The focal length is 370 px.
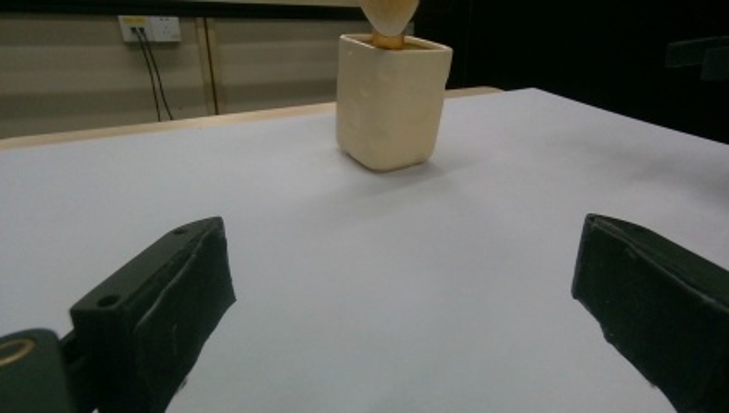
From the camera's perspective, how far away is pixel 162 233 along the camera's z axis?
25.3 centimetres

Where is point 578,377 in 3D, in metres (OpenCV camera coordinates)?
(0.104, 0.084, 0.181)

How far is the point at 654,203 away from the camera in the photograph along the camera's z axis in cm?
34.4

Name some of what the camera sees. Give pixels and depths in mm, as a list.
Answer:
- cup (392, 102): 311 mm

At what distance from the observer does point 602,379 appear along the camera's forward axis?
18.1cm

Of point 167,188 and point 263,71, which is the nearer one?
point 167,188

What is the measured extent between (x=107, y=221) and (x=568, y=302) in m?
0.308

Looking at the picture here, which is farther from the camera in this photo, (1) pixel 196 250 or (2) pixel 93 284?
(2) pixel 93 284

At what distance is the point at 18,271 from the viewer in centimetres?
21.3

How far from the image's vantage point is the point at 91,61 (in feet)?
3.809

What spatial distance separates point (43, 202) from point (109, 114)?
1.209 m

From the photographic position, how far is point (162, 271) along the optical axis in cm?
6.9

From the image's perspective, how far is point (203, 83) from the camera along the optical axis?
1389mm

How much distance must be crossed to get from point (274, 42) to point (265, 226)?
1383mm

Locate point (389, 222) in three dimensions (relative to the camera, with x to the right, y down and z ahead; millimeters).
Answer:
(18, 12, 283)

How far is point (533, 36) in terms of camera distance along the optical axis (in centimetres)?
114.3

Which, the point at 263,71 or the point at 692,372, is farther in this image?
the point at 263,71

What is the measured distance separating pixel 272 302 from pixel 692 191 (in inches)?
16.47
